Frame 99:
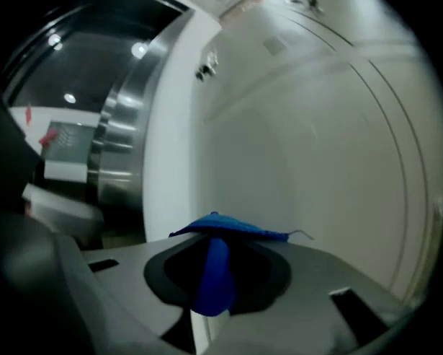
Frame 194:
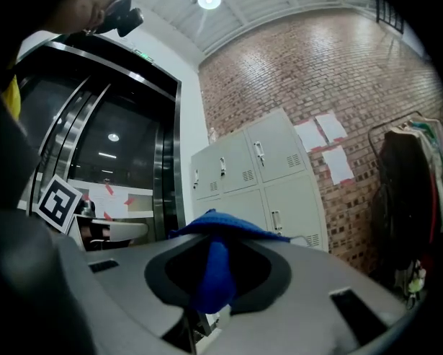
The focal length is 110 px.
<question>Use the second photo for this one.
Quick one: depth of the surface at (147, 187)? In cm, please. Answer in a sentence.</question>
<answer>I'd estimate 84.6 cm.</answer>
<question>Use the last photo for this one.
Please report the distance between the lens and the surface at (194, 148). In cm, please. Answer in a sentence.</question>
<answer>The surface at (194, 148) sits about 121.6 cm away.</answer>
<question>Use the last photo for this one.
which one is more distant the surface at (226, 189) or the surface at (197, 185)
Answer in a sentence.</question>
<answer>The surface at (197, 185) is further away.</answer>
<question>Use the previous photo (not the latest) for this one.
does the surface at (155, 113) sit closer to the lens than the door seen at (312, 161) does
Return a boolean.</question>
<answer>false</answer>
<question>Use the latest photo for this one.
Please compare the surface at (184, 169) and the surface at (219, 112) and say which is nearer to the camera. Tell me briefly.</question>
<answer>The surface at (184, 169), by the look of it.</answer>
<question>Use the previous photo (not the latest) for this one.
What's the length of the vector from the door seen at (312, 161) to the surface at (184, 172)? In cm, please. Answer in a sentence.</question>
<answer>It's about 23.8 cm.</answer>
